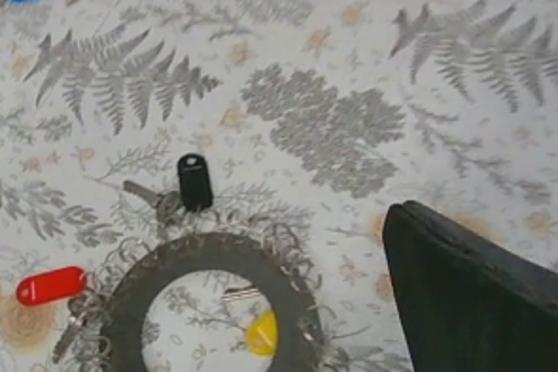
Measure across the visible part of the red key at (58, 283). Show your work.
Actual size: about 4.8 cm
Edges: (16, 295), (85, 277)
Size in the image = sqrt((85 - 16)^2 + (295 - 277)^2) = 71 px
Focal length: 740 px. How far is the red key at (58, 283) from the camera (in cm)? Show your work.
Depth = focal length * actual size / size in the image = 740 * 4.8 / 71 = 50.0 cm
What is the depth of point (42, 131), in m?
0.567
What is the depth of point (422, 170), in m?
0.509
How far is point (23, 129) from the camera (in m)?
0.571
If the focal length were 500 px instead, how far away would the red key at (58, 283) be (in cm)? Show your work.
Depth = focal length * actual size / size in the image = 500 * 4.8 / 71 = 33.8 cm
